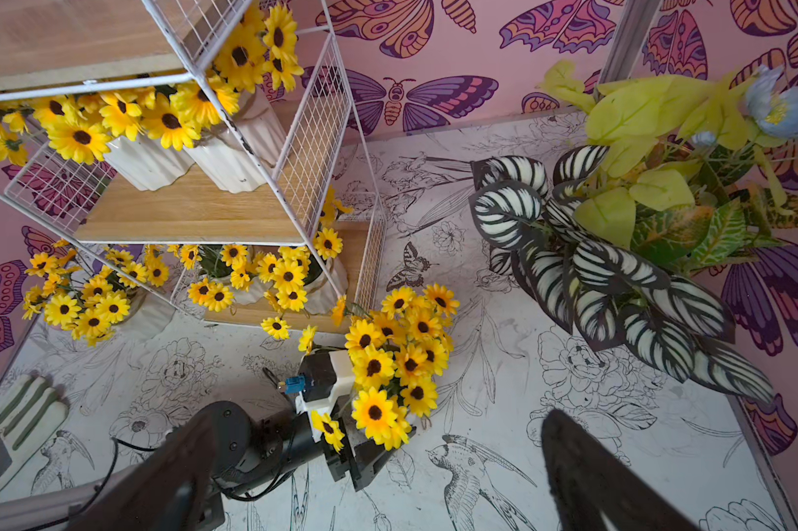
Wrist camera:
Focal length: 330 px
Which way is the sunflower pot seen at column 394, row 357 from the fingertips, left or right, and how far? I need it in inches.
right: 0.6
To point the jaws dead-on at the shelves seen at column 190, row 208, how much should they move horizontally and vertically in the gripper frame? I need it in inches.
left: 7.9, then down: 1.5
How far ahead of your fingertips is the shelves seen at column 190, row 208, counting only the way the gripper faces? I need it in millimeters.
265
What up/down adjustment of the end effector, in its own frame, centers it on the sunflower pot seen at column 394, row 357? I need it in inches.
down: 5.8
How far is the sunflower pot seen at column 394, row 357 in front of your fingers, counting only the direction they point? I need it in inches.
7.1
